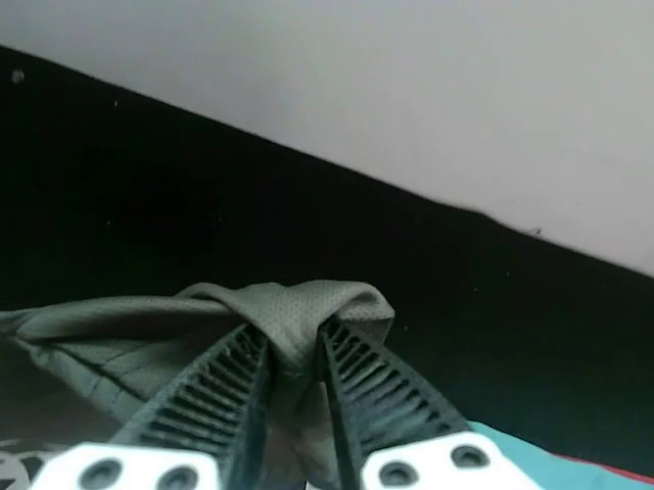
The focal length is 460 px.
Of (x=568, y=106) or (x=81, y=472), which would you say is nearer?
(x=81, y=472)

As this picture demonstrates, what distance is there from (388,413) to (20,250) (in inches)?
11.42

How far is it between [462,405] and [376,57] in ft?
0.765

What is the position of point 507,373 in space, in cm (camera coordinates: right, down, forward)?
(12.4, 9.0, 31.2)

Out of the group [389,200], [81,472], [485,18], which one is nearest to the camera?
[81,472]

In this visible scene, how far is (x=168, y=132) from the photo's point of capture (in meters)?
0.361

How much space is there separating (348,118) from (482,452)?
29.5 cm

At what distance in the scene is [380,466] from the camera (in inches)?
2.94

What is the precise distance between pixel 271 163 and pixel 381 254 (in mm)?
112

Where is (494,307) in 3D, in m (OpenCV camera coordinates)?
(0.124, 0.050, 0.336)

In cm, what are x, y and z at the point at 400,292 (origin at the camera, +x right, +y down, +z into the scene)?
(5.5, 3.8, 32.8)

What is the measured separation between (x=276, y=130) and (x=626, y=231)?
0.934 ft

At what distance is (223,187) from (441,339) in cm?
19.0

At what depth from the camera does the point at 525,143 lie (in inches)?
12.91

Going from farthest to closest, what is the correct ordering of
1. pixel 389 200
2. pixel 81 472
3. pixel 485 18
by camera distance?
pixel 389 200, pixel 485 18, pixel 81 472

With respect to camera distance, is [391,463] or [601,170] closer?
[391,463]

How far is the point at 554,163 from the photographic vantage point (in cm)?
33.5

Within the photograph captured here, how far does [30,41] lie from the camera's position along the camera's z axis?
0.364m

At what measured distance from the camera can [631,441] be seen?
303 millimetres

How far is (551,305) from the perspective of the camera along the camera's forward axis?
346 millimetres

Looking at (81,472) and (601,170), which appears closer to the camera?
(81,472)

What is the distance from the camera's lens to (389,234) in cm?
35.1

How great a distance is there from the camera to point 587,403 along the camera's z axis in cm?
31.1
